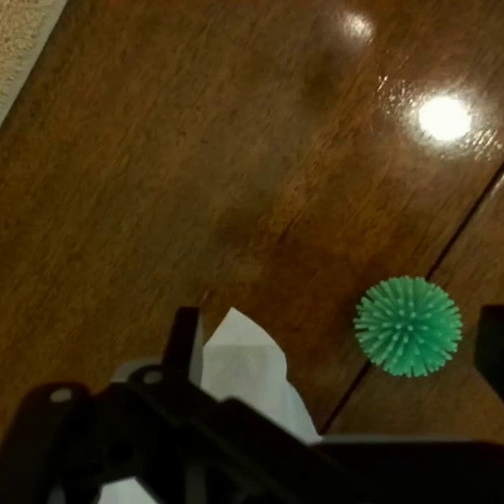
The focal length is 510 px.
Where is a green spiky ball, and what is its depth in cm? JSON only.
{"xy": [408, 324], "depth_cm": 18.3}
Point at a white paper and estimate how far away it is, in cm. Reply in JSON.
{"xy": [243, 358], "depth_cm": 21.8}
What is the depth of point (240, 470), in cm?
8.2
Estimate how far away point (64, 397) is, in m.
0.105
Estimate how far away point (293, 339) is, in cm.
21.7
